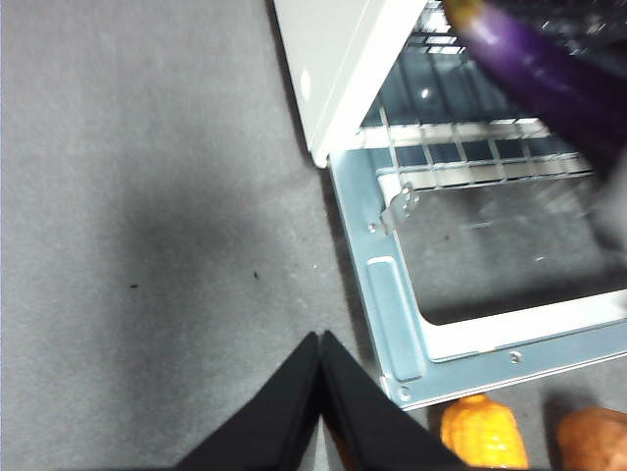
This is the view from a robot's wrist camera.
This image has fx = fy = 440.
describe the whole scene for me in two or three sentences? the camera looks down at a grey, slightly speckled surface with a light blue and white framed appliance on the right, which has a wire rack inside. a blurry purple object is at the upper right, and a yellow-orange item and a brownish-orange one lie near the bottom right. a dark pointed shape, probably part of the gripper, pokes in from the bottom edge.
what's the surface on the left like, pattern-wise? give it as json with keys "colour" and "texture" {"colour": "grey", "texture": "mottled with a few small dark specks"}
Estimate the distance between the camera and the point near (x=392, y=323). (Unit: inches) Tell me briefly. Around 10.4 inches.
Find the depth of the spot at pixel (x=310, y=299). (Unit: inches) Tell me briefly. About 11.7 inches.
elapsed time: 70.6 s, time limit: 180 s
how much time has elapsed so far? 70.6 s
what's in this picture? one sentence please a toy-like oven or metal-framed box with a wire rack sits on a grey surface, with a blurry purple object over it and orange items beside it.
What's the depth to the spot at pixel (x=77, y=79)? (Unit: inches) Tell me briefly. 12.4 inches, roughly.
